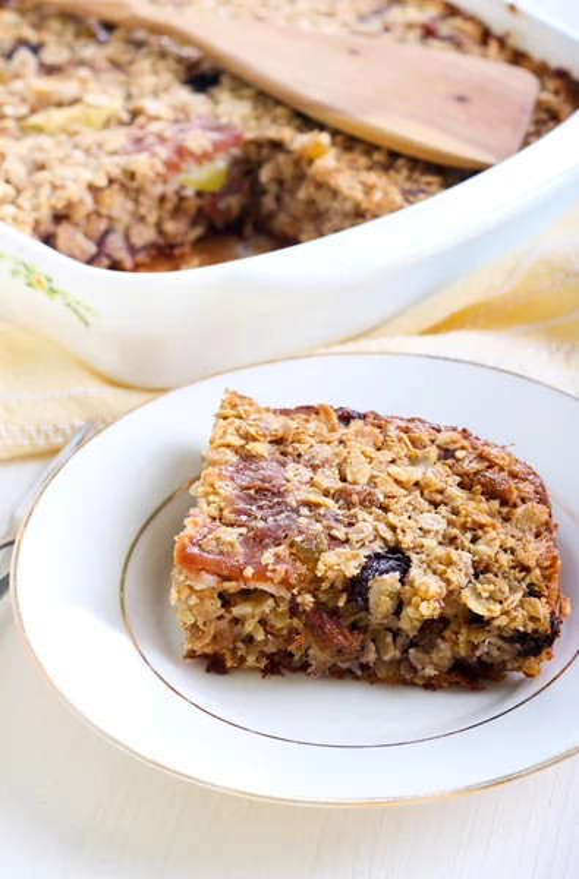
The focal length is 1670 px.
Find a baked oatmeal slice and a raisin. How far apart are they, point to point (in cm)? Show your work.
Baked oatmeal slice: at (365, 551), depth ~ 39.7 cm
Raisin: at (378, 570), depth ~ 39.2 cm
Gap across the image ~ 0.5 cm
Depth gap = 39.7 - 39.2 = 0.5 cm
Straight-line distance = sqrt(gap across the image**2 + depth gap**2) = sqrt(0.5**2 + 0.5**2) = 0.7 cm
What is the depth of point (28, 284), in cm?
49.6
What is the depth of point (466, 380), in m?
0.47
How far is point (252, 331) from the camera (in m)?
0.51
